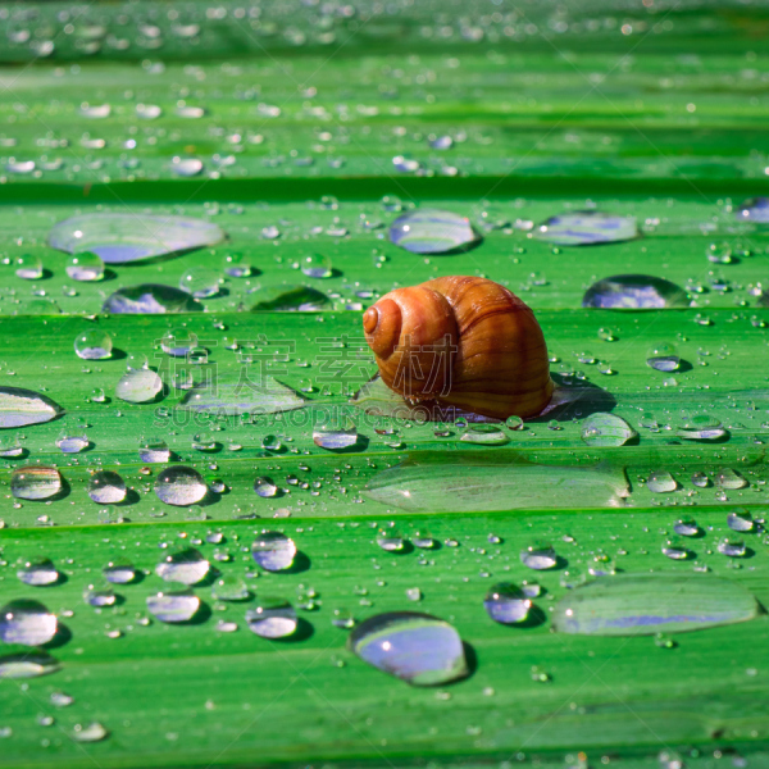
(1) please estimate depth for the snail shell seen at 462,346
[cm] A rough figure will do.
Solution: 12 cm
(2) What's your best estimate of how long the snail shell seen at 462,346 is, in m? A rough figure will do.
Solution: 0.02 m
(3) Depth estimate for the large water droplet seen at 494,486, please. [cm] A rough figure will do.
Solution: 11 cm
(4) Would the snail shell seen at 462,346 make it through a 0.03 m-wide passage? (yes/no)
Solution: Yes
